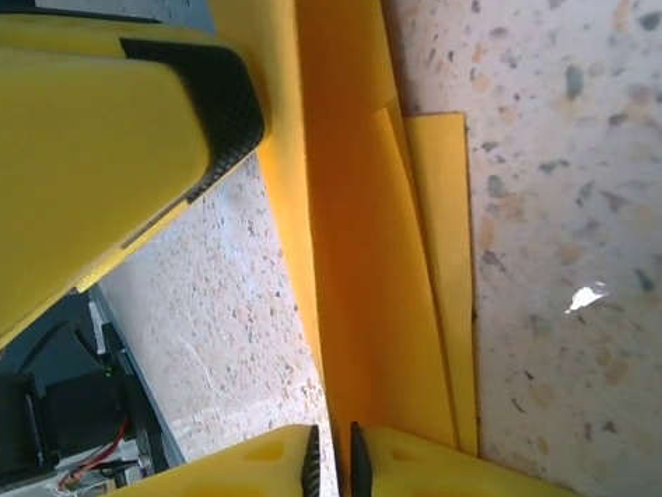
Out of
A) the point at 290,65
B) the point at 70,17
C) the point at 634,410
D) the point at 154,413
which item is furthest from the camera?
the point at 154,413

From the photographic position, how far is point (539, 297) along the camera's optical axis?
6.5 centimetres

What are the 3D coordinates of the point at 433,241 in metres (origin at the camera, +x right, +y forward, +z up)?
(0.015, 0.079, 0.001)

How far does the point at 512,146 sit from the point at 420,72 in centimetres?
1.9

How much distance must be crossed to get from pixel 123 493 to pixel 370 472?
0.102 feet

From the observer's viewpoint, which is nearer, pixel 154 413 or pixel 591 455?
pixel 591 455

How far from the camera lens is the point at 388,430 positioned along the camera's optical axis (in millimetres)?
83

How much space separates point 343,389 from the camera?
0.09 meters

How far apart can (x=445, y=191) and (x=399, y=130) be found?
1.1 cm

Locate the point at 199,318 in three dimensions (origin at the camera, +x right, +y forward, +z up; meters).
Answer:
(-0.052, 0.217, -0.028)

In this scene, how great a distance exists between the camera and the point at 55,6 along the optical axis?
433 mm

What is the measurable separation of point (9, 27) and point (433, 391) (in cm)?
9.2

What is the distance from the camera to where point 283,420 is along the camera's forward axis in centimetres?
15.4

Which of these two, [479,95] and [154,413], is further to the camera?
[154,413]

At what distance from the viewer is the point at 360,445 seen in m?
0.08

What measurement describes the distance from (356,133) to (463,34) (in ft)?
0.07

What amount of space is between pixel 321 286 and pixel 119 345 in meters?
0.47

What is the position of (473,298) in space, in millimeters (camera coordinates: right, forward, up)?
(20, 75, -7)

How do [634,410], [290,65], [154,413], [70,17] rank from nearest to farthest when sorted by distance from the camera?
1. [634,410]
2. [290,65]
3. [70,17]
4. [154,413]

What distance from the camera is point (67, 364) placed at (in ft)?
1.66

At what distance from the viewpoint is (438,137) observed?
0.243ft

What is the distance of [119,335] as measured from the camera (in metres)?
0.51
